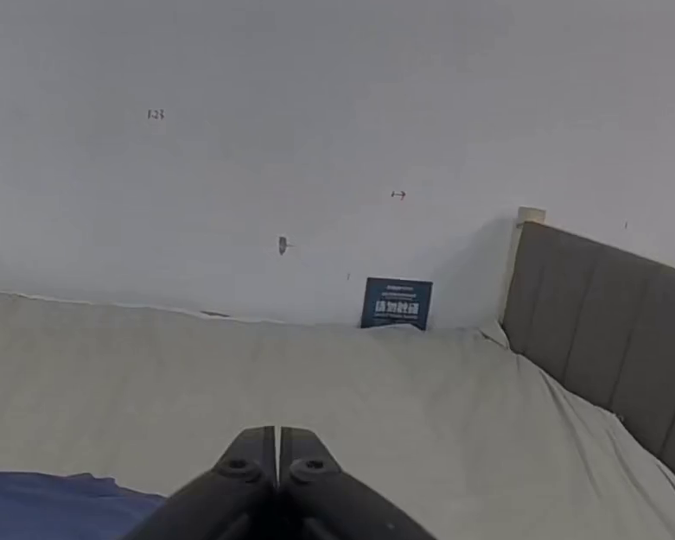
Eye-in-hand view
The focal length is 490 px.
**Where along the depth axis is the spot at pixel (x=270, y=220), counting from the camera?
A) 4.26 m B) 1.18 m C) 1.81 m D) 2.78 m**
B

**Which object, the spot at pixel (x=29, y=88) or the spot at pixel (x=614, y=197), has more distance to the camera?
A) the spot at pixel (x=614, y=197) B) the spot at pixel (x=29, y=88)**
A

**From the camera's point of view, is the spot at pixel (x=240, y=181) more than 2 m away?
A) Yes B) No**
B

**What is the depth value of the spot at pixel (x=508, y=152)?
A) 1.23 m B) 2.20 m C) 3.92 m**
A

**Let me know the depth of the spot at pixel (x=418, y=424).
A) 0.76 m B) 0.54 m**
A

